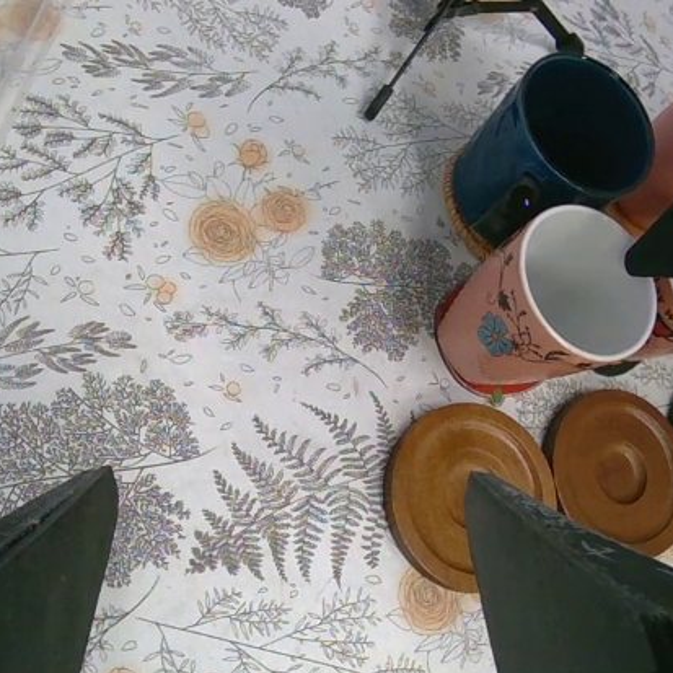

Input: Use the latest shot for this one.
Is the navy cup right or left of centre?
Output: right
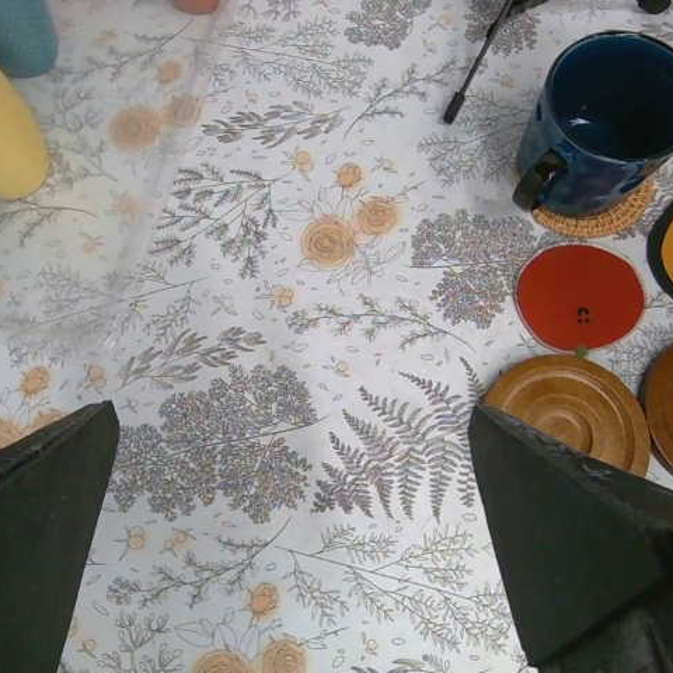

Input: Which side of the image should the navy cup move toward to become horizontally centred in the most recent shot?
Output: left
